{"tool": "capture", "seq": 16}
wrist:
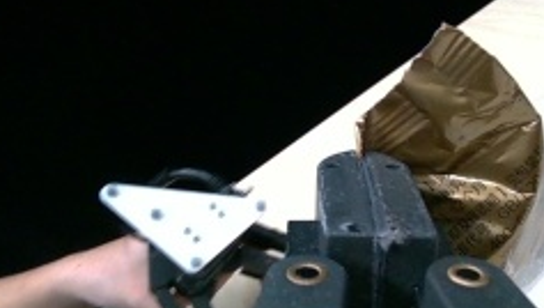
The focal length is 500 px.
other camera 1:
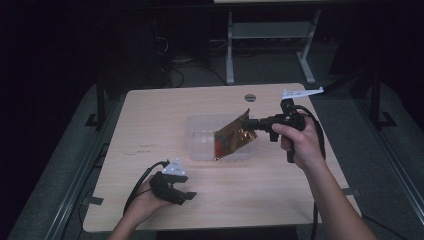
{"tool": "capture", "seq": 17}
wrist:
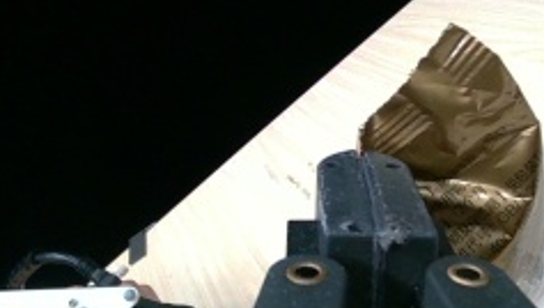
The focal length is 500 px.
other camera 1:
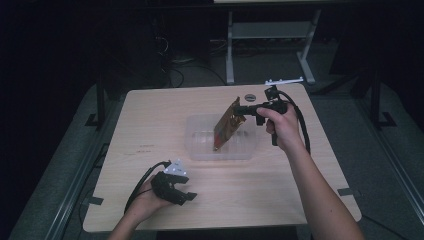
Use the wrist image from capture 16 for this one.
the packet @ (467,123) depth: 12 centimeters
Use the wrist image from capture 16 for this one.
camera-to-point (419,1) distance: 120 centimeters
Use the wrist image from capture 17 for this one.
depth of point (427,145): 12 centimeters
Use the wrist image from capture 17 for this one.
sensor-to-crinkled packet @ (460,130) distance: 12 centimeters
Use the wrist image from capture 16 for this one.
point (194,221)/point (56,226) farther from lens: point (56,226)
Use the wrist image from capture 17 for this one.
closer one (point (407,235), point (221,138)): point (407,235)
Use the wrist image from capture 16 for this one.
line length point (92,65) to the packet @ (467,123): 110 centimeters
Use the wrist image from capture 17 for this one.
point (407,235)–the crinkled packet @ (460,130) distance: 5 centimeters
